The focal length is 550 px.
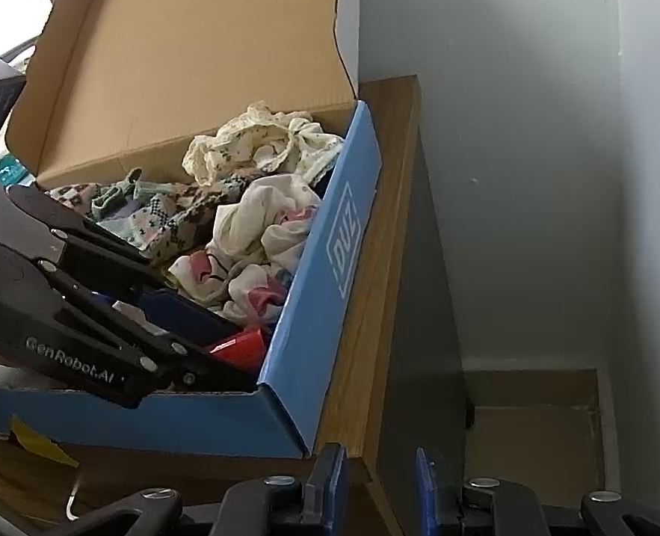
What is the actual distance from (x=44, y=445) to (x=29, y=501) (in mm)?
171

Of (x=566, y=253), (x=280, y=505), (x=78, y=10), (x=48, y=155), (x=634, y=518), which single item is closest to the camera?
(x=634, y=518)

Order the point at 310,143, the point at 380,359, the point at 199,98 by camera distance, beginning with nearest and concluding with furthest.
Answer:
the point at 380,359, the point at 310,143, the point at 199,98

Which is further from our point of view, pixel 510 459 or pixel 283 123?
pixel 510 459

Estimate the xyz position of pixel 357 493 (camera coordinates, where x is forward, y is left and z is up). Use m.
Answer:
(0.260, -0.013, -0.111)

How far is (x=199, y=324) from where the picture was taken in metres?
0.261

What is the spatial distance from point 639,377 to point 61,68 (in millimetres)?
676

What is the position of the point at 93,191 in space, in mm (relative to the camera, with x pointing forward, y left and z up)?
(421, 191, 65)

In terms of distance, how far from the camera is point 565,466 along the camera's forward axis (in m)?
0.735

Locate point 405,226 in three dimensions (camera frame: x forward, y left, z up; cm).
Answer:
(36.0, -4.9, 2.7)

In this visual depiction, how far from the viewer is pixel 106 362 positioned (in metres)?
0.174

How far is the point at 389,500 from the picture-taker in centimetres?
28.2

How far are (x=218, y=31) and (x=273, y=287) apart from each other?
0.921 ft

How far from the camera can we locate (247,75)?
0.411 m

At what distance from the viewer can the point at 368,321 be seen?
285 mm

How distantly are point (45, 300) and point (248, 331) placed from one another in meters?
0.107

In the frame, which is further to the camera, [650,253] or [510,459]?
[510,459]

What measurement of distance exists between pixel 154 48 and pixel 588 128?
1.438 feet

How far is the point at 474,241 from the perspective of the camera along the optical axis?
66.7cm

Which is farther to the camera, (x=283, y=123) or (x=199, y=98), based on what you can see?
(x=199, y=98)

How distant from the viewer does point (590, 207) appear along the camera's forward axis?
59.1 centimetres

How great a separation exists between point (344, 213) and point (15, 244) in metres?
0.168

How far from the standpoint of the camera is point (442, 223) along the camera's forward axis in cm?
66.1
